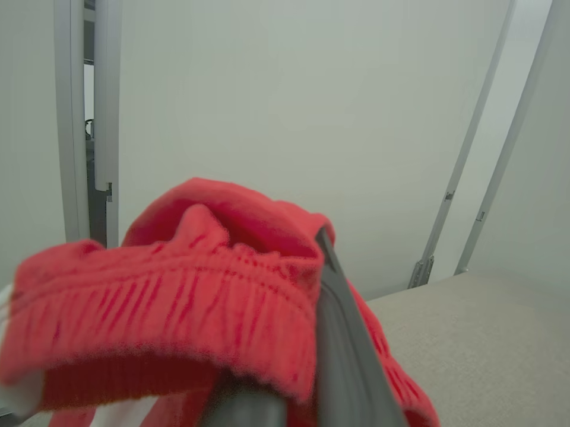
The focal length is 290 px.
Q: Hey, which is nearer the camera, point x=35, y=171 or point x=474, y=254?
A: point x=35, y=171
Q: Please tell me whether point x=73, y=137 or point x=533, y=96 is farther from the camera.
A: point x=533, y=96
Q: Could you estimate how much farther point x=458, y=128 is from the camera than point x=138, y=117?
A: approx. 43 cm
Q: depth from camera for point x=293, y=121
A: approx. 60 cm
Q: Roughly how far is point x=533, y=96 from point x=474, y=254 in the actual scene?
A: approx. 53 cm
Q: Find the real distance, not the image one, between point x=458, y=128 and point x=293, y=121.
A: approx. 63 cm
